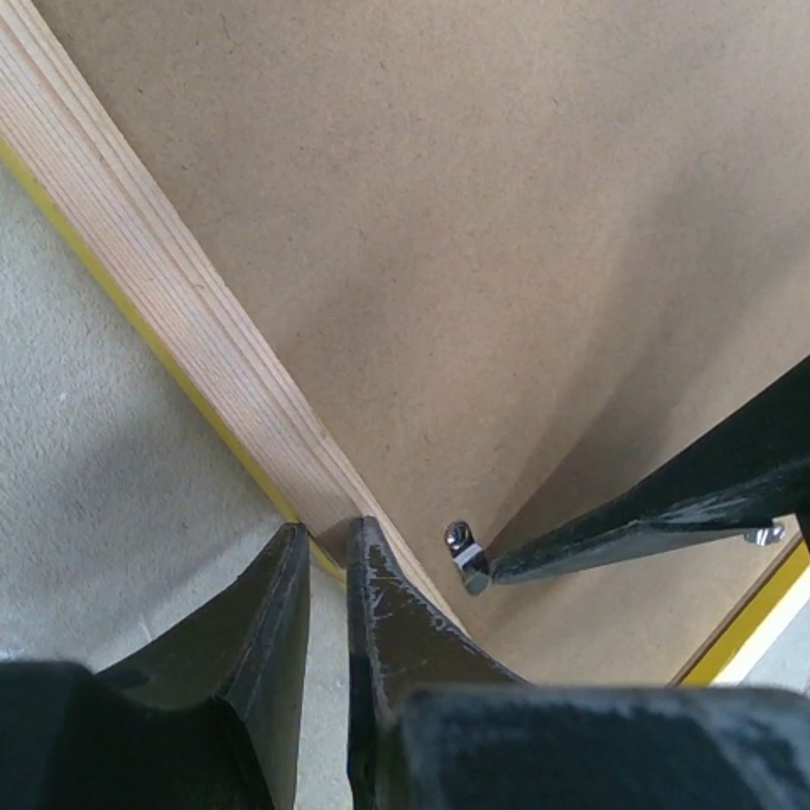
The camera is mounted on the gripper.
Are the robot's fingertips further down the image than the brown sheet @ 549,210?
Yes.
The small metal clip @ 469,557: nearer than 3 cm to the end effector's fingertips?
no
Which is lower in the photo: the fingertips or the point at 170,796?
In the photo, the point at 170,796 appears lower than the fingertips.
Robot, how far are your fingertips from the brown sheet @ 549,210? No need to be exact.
My estimate: 0.09 m.
